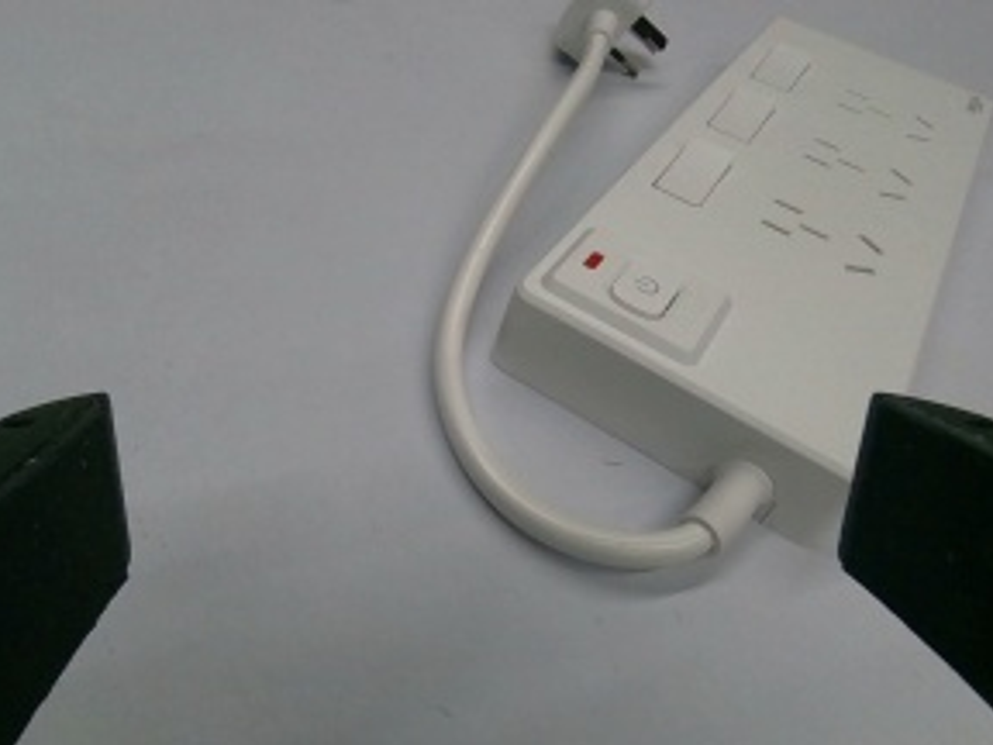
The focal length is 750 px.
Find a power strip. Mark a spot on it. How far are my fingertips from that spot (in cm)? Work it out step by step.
Where the fingertips would meet: pixel (501, 427), depth ≈ 11.2 cm
Power strip: pixel (756, 243), depth ≈ 19.3 cm
Forward = object depth - fingertip depth = 19.3 - 11.2 = 8.1 cm
Right of the fingertips ≈ 7.3 cm
Down from the fingertips ≈ -4.6 cm
Total distance = √(forward² + right² + down²) = √(8.1² + 7.3² + (-4.6)²) = 11.8 cm
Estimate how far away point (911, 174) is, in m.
0.227
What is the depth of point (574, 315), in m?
0.166
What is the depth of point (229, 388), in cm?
17.1
